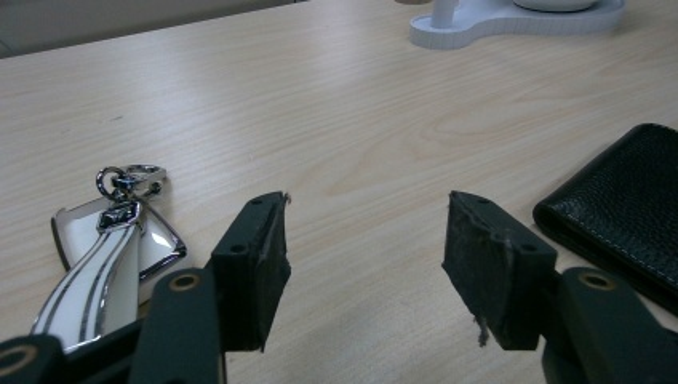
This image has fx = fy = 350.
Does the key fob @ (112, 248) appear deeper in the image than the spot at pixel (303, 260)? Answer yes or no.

No.

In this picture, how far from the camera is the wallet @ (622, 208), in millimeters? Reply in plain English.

The wallet @ (622, 208) lies at roughly 149 millimeters from the camera.

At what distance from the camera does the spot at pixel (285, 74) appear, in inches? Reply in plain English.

The spot at pixel (285, 74) has a depth from the camera of 11.5 inches.

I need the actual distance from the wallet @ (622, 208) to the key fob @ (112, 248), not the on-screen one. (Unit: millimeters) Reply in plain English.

The distance of the wallet @ (622, 208) from the key fob @ (112, 248) is about 207 millimeters.

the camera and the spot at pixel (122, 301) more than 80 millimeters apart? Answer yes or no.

Yes.

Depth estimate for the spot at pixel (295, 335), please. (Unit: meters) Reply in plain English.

Along the camera's viewing axis, the spot at pixel (295, 335) is 0.127 meters out.

